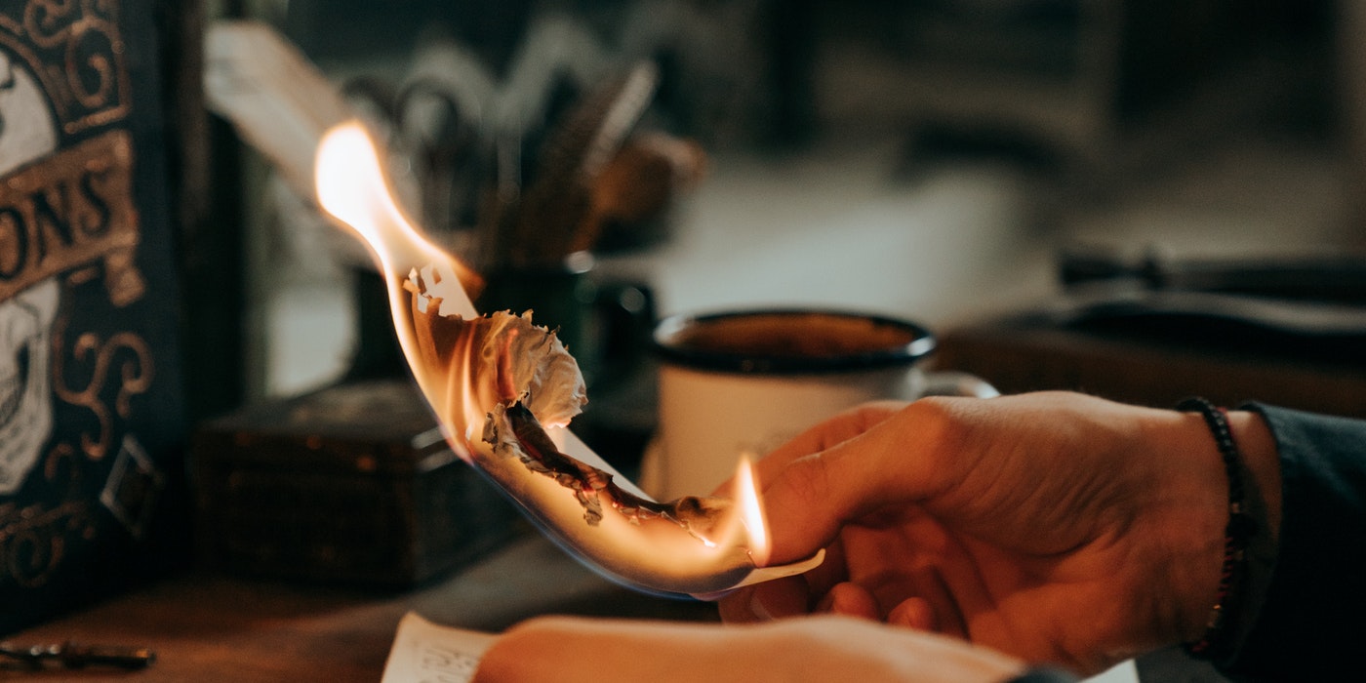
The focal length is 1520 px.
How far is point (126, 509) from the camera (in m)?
0.46
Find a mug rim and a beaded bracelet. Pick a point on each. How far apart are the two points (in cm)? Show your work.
Mug rim: at (788, 362), depth ~ 45.5 cm
Beaded bracelet: at (1231, 532), depth ~ 43.2 cm
Gap across the image ~ 13.3 cm
Depth gap = 45.5 - 43.2 = 2.3 cm
Total distance = sqrt(gap across the image**2 + depth gap**2) = sqrt(13.3**2 + 2.3**2) = 13.5 cm
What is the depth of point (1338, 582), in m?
0.42
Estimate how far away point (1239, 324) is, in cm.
62.3
